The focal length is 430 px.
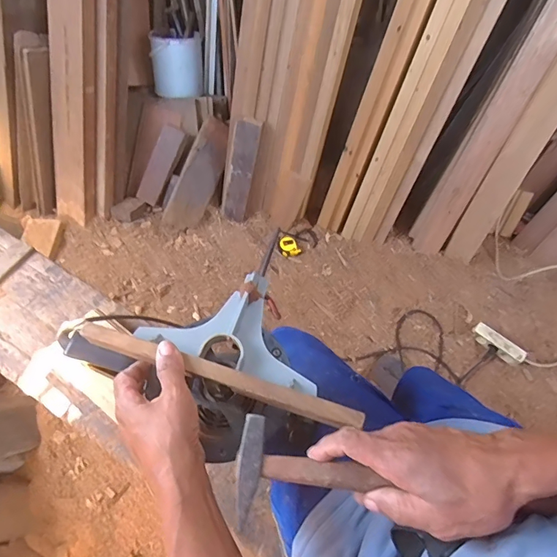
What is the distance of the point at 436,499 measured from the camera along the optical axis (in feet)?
1.006

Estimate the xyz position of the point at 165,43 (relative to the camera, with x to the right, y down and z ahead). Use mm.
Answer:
(-358, -745, 1348)

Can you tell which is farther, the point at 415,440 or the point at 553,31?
the point at 553,31

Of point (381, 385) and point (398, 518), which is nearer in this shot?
point (398, 518)

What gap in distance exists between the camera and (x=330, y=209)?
1468 millimetres

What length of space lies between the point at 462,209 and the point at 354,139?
422 mm

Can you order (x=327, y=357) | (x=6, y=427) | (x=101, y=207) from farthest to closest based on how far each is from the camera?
(x=101, y=207) > (x=6, y=427) > (x=327, y=357)

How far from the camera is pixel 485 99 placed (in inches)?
45.91

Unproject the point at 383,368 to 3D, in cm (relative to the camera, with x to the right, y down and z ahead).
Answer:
(31.9, 27.4, 129.3)

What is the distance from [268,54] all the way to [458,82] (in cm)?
50.8

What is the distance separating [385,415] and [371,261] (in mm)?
951

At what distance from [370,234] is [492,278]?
1.451 ft

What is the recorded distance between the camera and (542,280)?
145.0cm

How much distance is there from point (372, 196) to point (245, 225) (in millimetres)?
447

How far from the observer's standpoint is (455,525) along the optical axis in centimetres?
30.7

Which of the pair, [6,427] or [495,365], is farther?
[495,365]

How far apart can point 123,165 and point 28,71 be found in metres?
0.361

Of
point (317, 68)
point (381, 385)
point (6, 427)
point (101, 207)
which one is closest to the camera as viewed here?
point (6, 427)

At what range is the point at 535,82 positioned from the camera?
1107 mm

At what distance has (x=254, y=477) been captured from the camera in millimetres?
357

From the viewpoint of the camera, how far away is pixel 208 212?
1.491m

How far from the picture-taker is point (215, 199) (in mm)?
1481

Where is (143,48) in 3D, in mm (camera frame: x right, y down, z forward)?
(-453, -771, 1428)
